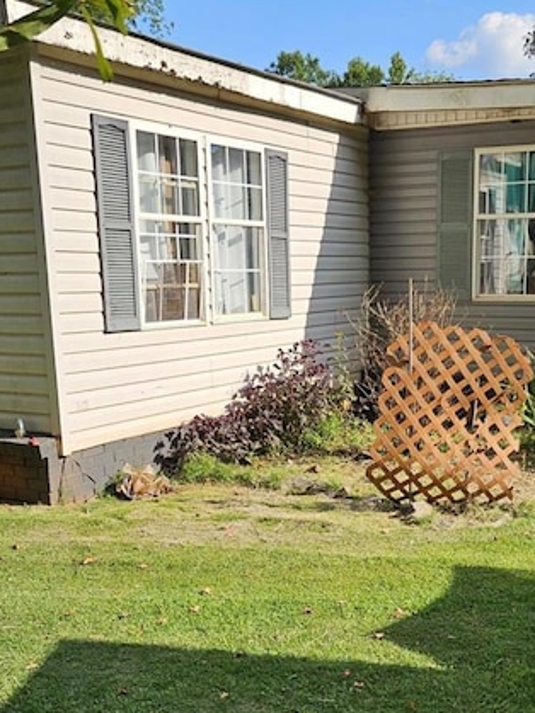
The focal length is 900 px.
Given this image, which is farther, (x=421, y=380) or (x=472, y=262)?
(x=472, y=262)

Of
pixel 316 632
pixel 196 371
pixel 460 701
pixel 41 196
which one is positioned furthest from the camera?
pixel 196 371

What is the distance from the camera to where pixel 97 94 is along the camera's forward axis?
6.67m

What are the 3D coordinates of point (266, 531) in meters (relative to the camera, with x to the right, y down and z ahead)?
(0.00, 1.13, 5.69)

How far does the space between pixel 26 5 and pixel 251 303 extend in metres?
3.33

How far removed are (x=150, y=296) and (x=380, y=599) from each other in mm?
3576

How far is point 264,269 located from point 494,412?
2913 mm

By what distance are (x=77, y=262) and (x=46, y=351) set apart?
65 cm

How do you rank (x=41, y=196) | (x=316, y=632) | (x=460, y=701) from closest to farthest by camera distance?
1. (x=460, y=701)
2. (x=316, y=632)
3. (x=41, y=196)

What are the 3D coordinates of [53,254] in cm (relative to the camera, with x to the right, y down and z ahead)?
(-141, -66, 626)

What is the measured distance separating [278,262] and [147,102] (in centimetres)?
200

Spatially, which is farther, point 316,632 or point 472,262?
point 472,262

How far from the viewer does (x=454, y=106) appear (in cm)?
893

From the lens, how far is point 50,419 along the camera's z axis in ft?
21.0

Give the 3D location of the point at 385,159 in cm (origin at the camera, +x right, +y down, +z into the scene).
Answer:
(129, -210, 990)

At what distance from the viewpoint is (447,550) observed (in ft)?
17.1

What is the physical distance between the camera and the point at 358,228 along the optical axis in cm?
981

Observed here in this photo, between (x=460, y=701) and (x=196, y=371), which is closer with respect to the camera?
(x=460, y=701)

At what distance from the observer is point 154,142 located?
7.21m

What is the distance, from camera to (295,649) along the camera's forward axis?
3.77 m

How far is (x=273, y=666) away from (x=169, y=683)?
43 cm

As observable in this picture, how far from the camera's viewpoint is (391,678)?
3461mm

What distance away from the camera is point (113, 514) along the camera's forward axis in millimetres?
6163
